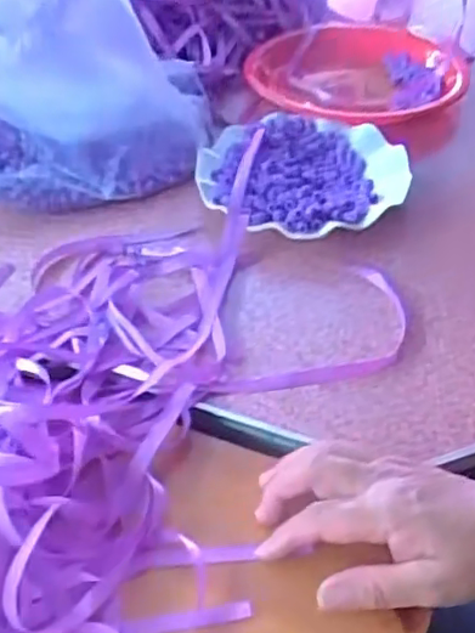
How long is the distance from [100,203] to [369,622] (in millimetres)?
417

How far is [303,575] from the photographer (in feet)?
1.186

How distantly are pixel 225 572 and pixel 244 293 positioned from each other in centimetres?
23.0

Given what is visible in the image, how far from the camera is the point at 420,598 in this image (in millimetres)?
336

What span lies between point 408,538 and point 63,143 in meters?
0.443

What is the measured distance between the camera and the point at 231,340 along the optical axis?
0.501 metres

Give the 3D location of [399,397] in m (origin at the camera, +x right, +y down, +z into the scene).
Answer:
(0.108, 0.054, 0.456)

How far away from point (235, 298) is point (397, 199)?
0.169 m

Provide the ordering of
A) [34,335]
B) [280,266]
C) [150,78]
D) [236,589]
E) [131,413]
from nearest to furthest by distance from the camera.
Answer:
[236,589] → [131,413] → [34,335] → [280,266] → [150,78]

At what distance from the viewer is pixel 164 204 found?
0.625 metres

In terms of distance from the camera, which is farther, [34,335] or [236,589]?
[34,335]

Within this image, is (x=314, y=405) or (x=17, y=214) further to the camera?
(x=17, y=214)

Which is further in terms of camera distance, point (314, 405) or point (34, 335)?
point (34, 335)

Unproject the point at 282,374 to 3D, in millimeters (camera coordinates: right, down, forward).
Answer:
(31, 40, 472)

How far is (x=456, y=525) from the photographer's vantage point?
0.340 m

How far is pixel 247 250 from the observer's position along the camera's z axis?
0.559 meters

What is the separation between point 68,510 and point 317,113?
0.480 m

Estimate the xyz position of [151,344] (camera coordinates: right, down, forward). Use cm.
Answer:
(-6.2, 2.0, 50.0)

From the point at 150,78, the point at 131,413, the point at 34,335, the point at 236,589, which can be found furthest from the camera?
the point at 150,78

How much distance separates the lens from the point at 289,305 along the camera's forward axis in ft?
1.715

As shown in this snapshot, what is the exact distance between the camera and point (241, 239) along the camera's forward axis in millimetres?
560

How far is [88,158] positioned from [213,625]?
1.358 feet

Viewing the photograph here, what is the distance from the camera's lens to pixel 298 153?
648 mm
